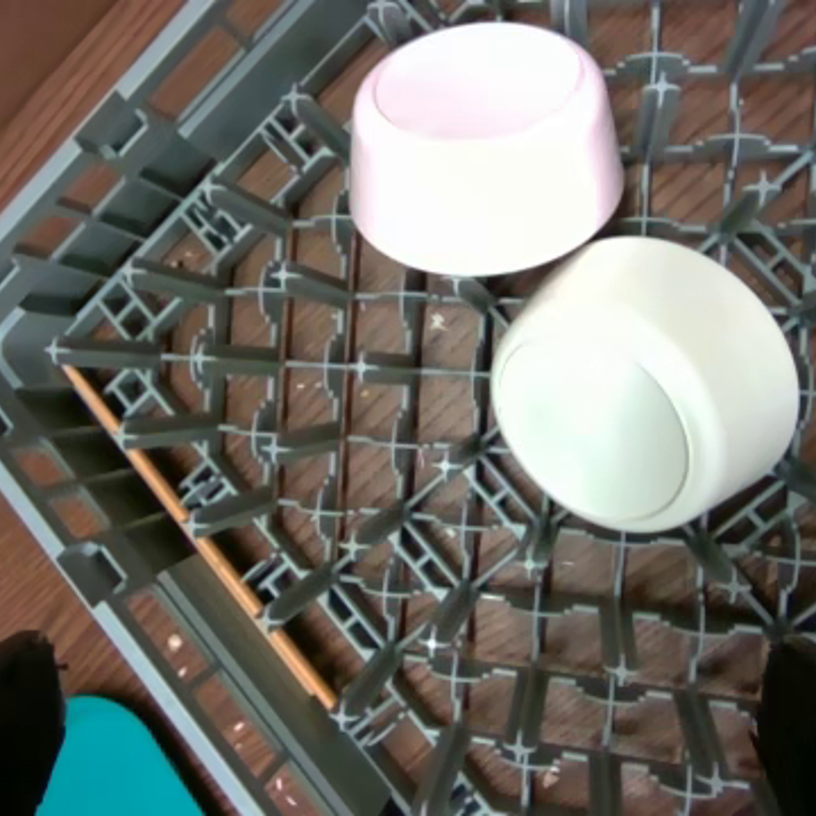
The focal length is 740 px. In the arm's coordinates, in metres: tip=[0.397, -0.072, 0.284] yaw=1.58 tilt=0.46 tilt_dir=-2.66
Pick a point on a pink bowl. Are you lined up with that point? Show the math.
Pink bowl: at (488, 157)
Going straight down, the gripper lands at: (523, 477)
Gap right in the image ≈ -0.010 m
Gap up in the image ≈ 0.120 m
Image right, in the arm's axes = (cos(yaw), sin(yaw)) = (cos(1.58), sin(1.58)) = (-0.009, 1.000)
Image up, in the arm's axes = (-sin(yaw), cos(yaw)) = (-1.000, -0.009)
Move = gap right * image right + gap up * image up = -0.010 * (-0.009, 1.000) + 0.120 * (-1.000, -0.009) = (-0.120, -0.011) m
Goal = tip + move = (0.397, -0.072) + (-0.120, -0.011) = (0.277, -0.083) m
Distance to move = sqrt((-0.120)^2 + (-0.011)^2) = 0.121 m
Lined up (within 0.02 m)? 0.121 >= 0.02, so no
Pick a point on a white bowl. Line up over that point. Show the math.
White bowl: at (644, 372)
Going straight down, the gripper lands at: (523, 477)
Gap right in the image ≈ 0.043 m
Gap up in the image ≈ 0.043 m
Image right, in the arm's axes = (cos(yaw), sin(yaw)) = (cos(1.58), sin(1.58)) = (-0.009, 1.000)
Image up, in the arm's axes = (-sin(yaw), cos(yaw)) = (-1.000, -0.009)
Move = gap right * image right + gap up * image up = 0.043 * (-0.009, 1.000) + 0.043 * (-1.000, -0.009) = (-0.043, 0.043) m
Goal = tip + move = (0.397, -0.072) + (-0.043, 0.043) = (0.354, -0.029) m
Distance to move = sqrt((-0.043)^2 + 0.043^2) = 0.061 m
Lined up to begin with (within 0.02 m)? 0.061 >= 0.02, so no
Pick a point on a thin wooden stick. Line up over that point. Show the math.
Thin wooden stick: at (291, 656)
Going straight down, the gripper lands at: (523, 477)
Gap right in the image ≈ -0.123 m
Gap up in the image ≈ -0.104 m
Image right, in the arm's axes = (cos(yaw), sin(yaw)) = (cos(1.58), sin(1.58)) = (-0.009, 1.000)
Image up, in the arm's axes = (-sin(yaw), cos(yaw)) = (-1.000, -0.009)
Move = gap right * image right + gap up * image up = -0.123 * (-0.009, 1.000) + (-0.104) * (-1.000, -0.009) = (0.105, -0.122) m
Goal = tip + move = (0.397, -0.072) + (0.105, -0.122) = (0.502, -0.194) m
Distance to move = sqrt(0.105^2 + (-0.122)^2) = 0.161 m
Lined up to begin with (within 0.02 m)? 0.161 >= 0.02, so no
